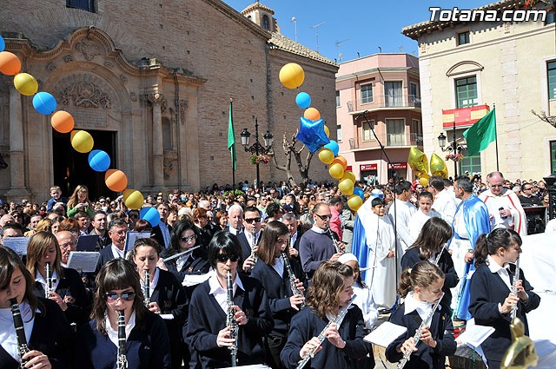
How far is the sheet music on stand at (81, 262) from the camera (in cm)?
454.3
